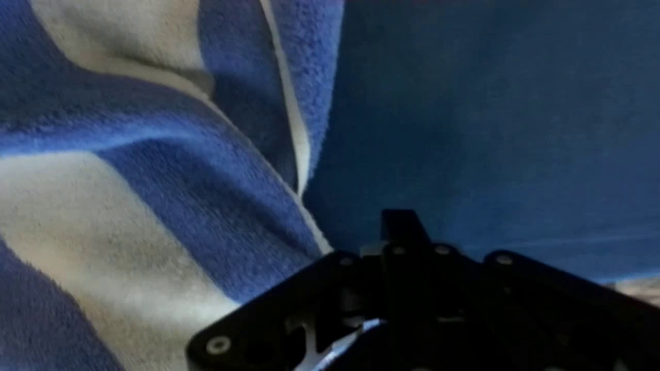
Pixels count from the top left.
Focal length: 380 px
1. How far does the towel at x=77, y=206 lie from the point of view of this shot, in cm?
~19.9 centimetres
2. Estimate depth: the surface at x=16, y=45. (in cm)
~16.3 centimetres
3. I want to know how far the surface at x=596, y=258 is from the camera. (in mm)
~222 millimetres
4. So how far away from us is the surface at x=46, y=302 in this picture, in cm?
~20.9 centimetres
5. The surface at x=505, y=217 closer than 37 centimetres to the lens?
Yes
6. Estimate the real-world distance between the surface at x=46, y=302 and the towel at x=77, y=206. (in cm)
~5.9 centimetres
